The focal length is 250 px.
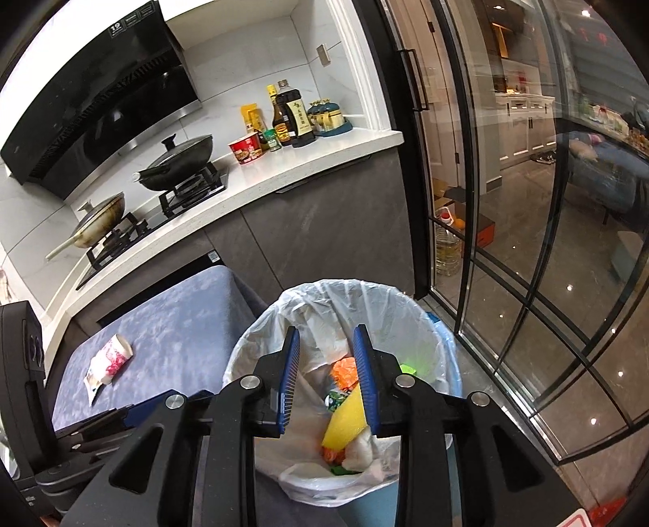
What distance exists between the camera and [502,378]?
72.5 centimetres

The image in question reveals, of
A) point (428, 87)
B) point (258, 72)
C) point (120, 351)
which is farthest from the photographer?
point (258, 72)

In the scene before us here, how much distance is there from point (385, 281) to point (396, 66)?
0.798 meters

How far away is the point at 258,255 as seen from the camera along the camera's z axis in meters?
0.742

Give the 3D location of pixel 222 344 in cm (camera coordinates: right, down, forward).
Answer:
(-14.1, 9.7, 31.4)

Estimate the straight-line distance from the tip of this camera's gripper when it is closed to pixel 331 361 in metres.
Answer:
0.291

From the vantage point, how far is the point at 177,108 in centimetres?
77.3

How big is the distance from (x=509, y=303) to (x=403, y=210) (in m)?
0.475

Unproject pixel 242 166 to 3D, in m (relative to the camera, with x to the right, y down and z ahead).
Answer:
(-0.333, -0.429, 0.906)

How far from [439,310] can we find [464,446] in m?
1.145

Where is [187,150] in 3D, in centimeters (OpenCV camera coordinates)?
(-44.8, -39.6, 65.2)

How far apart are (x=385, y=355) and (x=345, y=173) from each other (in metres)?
0.673

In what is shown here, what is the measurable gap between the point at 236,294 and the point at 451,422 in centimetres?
41.3

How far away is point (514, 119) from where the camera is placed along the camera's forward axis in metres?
0.337

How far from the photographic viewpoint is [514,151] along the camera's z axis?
383 millimetres

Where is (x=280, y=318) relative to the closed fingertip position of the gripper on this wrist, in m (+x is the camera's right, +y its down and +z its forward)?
(-0.061, 0.024, 0.194)

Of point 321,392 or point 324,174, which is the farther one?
point 324,174

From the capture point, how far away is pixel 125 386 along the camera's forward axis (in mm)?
290

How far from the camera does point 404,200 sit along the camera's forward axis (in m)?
0.809

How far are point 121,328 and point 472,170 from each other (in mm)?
910

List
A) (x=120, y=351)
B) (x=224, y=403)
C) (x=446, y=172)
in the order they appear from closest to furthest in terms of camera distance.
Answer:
(x=224, y=403), (x=120, y=351), (x=446, y=172)

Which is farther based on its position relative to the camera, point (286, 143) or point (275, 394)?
point (286, 143)

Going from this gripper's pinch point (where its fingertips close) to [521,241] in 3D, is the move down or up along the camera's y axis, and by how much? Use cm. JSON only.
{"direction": "up", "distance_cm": 11.4}

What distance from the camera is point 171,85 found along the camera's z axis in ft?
2.279

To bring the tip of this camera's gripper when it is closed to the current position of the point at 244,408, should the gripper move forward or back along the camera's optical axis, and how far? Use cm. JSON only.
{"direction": "back", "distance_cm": 6.3}

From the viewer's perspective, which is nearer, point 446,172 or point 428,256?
point 446,172

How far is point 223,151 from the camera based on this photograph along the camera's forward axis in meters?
1.005
